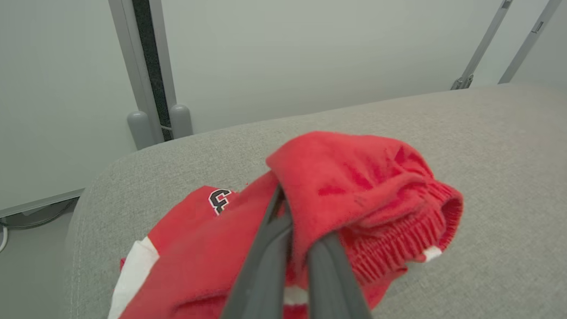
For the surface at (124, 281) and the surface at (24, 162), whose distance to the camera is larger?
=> The surface at (24, 162).
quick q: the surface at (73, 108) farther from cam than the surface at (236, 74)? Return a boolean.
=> False
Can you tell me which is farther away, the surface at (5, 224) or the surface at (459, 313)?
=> The surface at (5, 224).
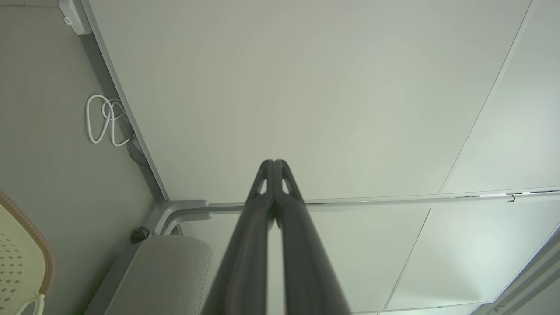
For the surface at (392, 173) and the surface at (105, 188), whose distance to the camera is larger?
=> The surface at (392, 173).
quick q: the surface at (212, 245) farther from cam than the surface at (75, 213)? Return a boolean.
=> True
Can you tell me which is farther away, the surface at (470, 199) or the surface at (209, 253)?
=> The surface at (470, 199).
